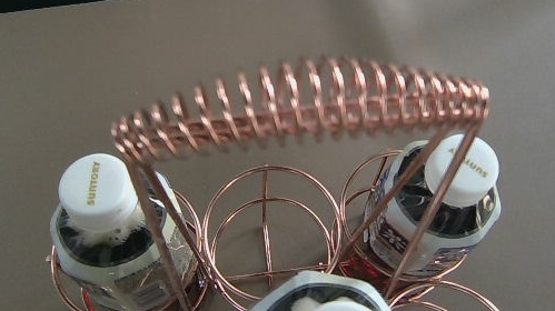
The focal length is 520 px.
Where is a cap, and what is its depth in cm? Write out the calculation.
Location: (97, 194)
Endpoints: (83, 157), (109, 229)
Size in the image = sqrt((109 - 83)**2 + (229 - 157)**2) = 77 px
True size ~ 3.4 cm
Depth = focal length * true size / size in the image = 520 * 3.4 / 77 = 23.0 cm
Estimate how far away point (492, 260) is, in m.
0.432
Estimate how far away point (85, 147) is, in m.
0.465
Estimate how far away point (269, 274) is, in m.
0.411
